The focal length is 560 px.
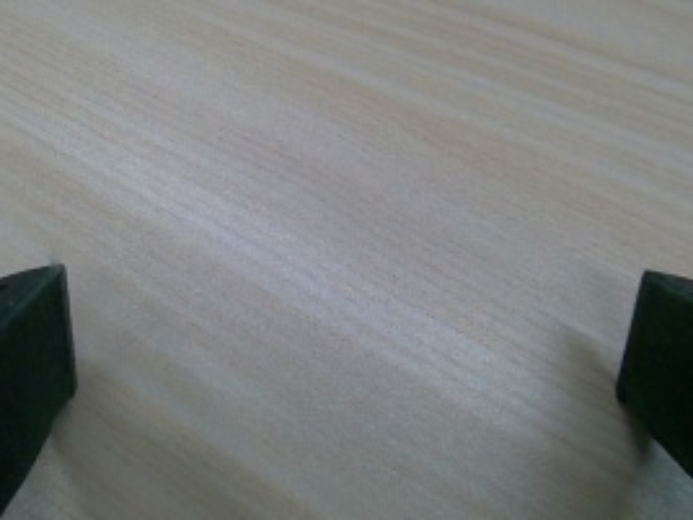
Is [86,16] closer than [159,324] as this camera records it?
No

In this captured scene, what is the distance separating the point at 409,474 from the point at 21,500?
6.4cm

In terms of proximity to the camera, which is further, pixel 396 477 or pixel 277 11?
pixel 277 11

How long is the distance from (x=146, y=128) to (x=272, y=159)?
29 mm

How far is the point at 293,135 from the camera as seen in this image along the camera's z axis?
12.2 cm

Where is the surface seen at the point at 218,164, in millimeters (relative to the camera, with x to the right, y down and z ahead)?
(-27, -20, 117)

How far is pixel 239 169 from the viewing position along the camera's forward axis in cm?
11.8

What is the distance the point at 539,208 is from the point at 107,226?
88 millimetres

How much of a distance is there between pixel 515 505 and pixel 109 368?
7.3 centimetres

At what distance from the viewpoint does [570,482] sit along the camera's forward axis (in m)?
0.099

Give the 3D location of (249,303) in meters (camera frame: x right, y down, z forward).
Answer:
(-0.019, 0.008, 0.105)

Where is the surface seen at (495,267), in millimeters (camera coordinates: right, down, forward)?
(29, 1, 114)

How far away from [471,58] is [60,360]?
0.363ft

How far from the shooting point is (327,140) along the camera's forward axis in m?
0.122

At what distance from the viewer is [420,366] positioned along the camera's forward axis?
0.104m

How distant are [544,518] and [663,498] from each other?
0.068 ft

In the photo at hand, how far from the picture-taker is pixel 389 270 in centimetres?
11.1

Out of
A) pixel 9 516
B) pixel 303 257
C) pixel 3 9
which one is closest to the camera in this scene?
pixel 9 516

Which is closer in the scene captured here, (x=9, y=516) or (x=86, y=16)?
(x=9, y=516)

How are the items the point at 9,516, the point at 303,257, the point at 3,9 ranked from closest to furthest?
the point at 9,516 → the point at 303,257 → the point at 3,9

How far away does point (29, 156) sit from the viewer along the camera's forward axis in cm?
11.4

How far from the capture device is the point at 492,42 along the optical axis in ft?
0.454

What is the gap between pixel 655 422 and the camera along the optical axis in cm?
9.4
